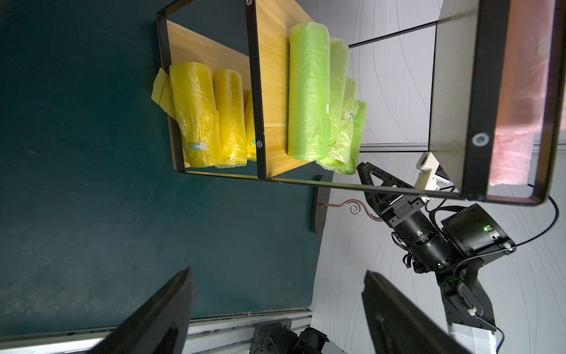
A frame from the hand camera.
Counting only the direction the gripper points, the yellow roll located at <191, 75> is ahead of the jaw tips by 213 mm.
The green roll located at <309, 52> is positioned to the gripper's right.
The forward offset of the green roll located at <309, 52> from the gripper's fingertips along the gripper's pointing direction is 178 mm.
Relative to my fingers, the yellow roll located at <191, 75> is on my left.
Going by the hand-eye camera, the hand must shift toward the yellow roll located at <191, 75> up.
